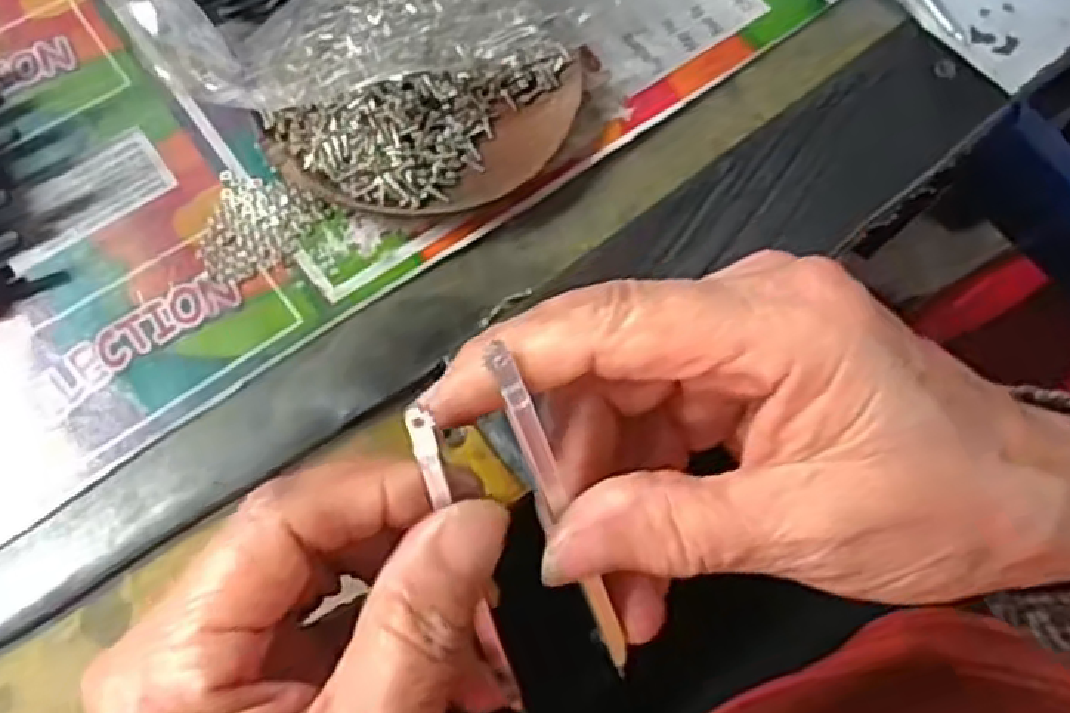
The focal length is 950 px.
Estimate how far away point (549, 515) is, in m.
0.201
